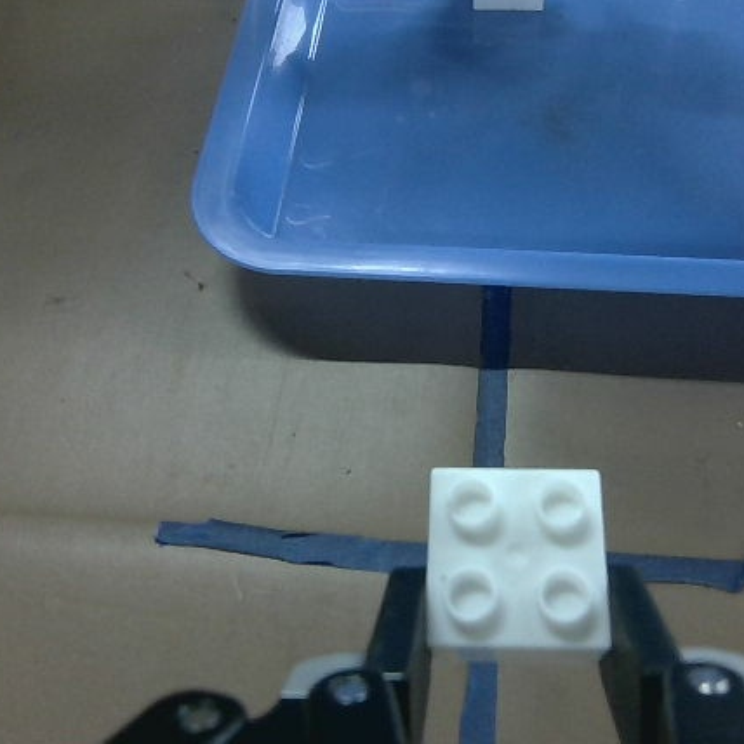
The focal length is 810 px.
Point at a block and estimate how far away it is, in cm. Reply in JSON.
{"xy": [515, 577], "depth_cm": 14.4}
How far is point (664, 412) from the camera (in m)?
0.269
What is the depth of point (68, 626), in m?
0.240
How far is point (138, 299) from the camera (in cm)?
29.8
